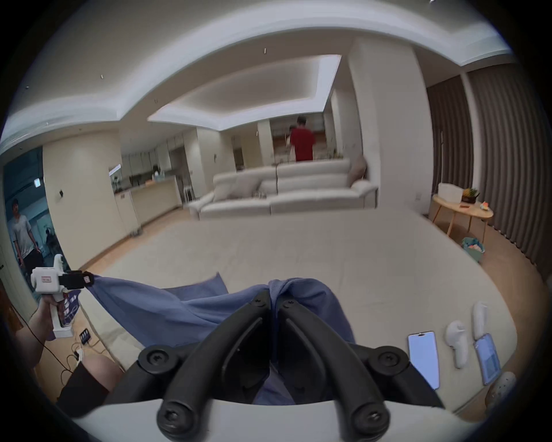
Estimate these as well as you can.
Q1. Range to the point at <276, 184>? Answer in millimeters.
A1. The point at <276, 184> sits about 2499mm away.

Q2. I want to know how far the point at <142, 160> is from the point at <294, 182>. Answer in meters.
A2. Estimated: 6.235m.

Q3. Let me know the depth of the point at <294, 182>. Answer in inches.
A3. Close to 94.0in.

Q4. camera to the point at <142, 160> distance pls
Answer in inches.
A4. 184.1in, roughly.

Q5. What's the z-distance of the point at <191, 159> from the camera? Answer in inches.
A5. Close to 178.8in.

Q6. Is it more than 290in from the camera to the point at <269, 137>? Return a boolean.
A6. false

